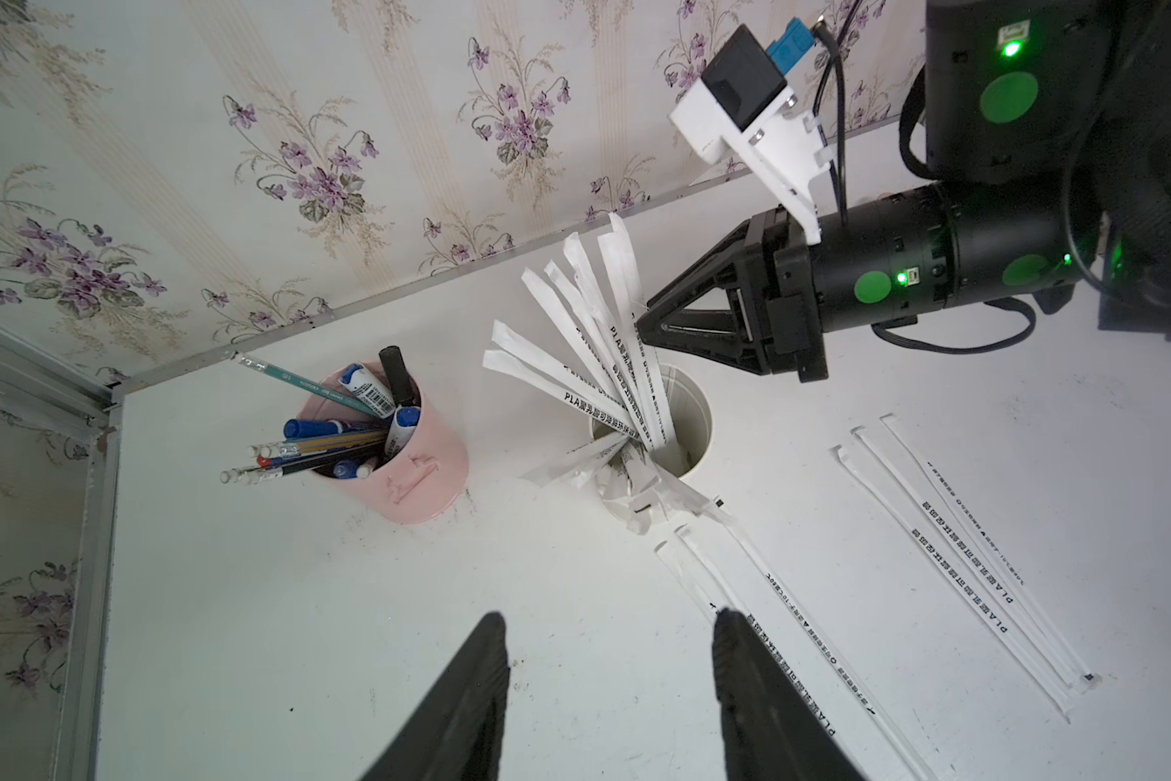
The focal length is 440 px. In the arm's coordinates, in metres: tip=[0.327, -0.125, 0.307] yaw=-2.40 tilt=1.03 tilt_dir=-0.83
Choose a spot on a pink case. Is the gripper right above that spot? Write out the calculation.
Pink case: pixel (412, 489)
Where the gripper would land: (617, 667)
Error right in the image ≈ -0.161 m
Error up in the image ≈ 0.110 m
Image right, in the arm's axes = (cos(yaw), sin(yaw)) = (cos(-2.40), sin(-2.40)) = (-0.737, -0.675)
Image up, in the arm's axes = (-sin(yaw), cos(yaw)) = (0.675, -0.737)
Move = error right * image right + error up * image up = -0.161 * (-0.737, -0.675) + 0.110 * (0.675, -0.737) = (0.193, 0.028) m
New position = tip + move = (0.327, -0.125) + (0.193, 0.028) = (0.520, -0.097) m
Distance to move = sqrt(0.193^2 + 0.028^2) = 0.195 m
Lined up (within 0.02 m)? 0.195 >= 0.02, so no
